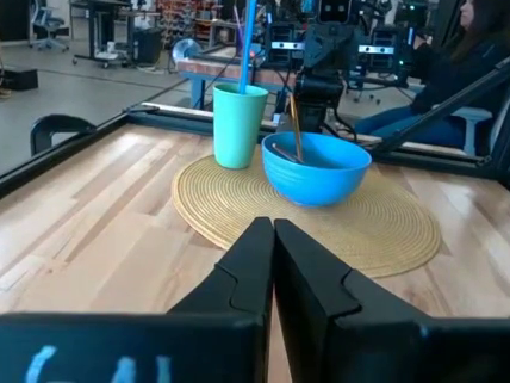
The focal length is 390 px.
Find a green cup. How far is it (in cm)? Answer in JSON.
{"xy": [238, 107], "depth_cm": 57.3}
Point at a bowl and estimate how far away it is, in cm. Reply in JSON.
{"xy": [316, 184], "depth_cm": 47.2}
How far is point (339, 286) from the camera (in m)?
0.067
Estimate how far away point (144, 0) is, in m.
4.876
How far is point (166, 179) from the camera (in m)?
0.557
